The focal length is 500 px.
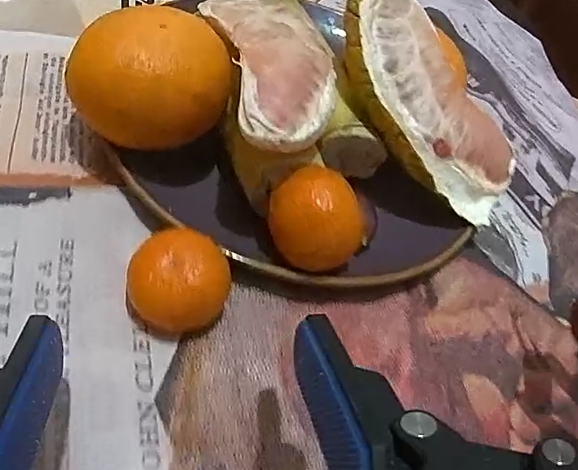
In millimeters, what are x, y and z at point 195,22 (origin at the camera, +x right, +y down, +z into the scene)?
(-34, -81, 178)

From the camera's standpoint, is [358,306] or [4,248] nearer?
[4,248]

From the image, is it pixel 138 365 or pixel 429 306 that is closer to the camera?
pixel 138 365

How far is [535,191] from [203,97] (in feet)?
0.682

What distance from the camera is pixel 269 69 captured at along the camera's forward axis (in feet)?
0.558

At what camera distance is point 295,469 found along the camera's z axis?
0.146 meters

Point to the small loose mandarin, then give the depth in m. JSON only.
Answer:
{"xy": [178, 279], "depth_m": 0.151}

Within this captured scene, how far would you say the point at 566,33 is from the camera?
1.885 m

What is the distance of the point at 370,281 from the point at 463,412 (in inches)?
2.48

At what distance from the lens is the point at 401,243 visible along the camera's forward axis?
21.1 cm

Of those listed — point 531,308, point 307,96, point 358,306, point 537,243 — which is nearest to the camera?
point 307,96

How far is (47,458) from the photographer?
123 mm

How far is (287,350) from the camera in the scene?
6.75 inches

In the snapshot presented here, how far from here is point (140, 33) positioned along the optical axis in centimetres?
16.2

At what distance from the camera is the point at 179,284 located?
0.151m

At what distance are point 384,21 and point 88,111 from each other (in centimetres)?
12.7

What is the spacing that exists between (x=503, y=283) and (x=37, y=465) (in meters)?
0.204

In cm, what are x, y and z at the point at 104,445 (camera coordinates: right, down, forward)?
(-5.1, 6.3, 13.1)
